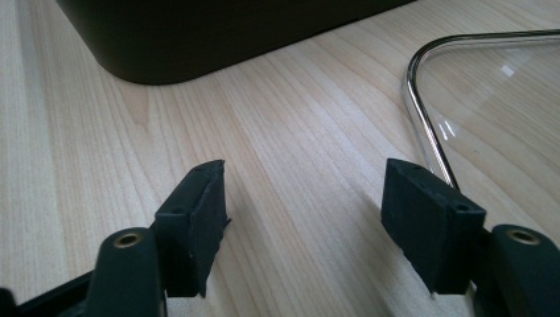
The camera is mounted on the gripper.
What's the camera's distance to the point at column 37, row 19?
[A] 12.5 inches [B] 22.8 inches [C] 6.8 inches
C
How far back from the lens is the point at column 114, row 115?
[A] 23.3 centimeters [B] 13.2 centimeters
B
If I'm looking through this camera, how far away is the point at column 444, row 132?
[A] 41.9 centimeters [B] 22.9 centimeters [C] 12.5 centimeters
C
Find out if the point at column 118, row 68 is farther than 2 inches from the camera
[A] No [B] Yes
B
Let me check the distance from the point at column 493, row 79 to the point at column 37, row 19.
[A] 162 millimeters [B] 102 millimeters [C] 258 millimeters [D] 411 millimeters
C
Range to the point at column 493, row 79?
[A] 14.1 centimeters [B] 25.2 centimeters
A
